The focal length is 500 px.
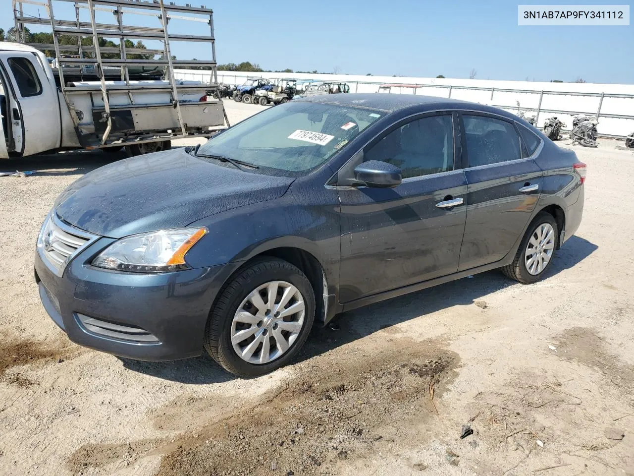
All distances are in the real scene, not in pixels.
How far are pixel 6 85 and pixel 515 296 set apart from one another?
8.25 meters

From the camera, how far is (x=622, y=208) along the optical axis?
8.44m

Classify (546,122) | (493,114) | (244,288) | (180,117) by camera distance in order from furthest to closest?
(546,122)
(180,117)
(493,114)
(244,288)

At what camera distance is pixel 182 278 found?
8.83 feet

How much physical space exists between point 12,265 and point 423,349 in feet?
12.5

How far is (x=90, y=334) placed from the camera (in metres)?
2.83

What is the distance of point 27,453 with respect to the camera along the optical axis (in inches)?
98.0

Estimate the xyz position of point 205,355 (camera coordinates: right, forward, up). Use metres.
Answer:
(-0.77, 3.45, -0.81)

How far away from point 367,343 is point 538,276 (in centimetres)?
237

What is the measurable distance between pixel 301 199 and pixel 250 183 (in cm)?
34

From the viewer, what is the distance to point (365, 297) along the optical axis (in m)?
3.65

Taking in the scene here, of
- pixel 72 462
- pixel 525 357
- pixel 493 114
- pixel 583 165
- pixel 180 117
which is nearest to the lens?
pixel 72 462

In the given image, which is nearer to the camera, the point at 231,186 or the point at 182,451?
the point at 182,451

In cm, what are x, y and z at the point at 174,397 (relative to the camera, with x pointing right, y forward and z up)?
(-85, 300, -96)

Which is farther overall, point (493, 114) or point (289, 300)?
point (493, 114)

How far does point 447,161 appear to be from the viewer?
157 inches

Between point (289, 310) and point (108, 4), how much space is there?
8.33 metres

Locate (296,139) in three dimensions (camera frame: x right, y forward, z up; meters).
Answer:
(-0.15, 3.78, 0.74)

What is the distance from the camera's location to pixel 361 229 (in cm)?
342

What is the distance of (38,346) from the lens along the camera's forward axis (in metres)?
3.41

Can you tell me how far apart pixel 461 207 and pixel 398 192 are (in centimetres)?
68

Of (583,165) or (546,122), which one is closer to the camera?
(583,165)

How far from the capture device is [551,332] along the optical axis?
4.12 m
